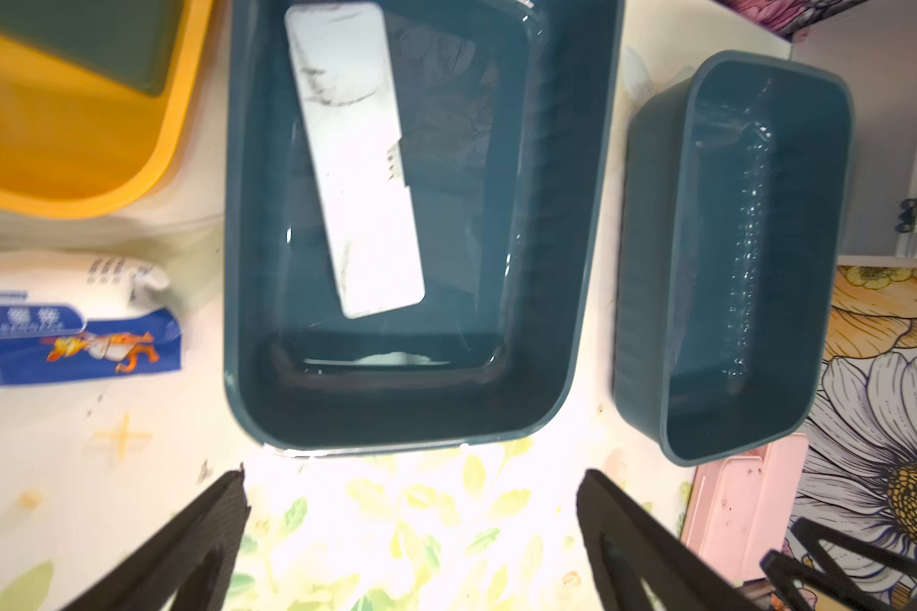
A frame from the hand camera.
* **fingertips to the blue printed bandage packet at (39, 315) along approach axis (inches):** 4.0
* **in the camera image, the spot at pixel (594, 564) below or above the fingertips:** below
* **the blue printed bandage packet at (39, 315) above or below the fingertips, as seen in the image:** above
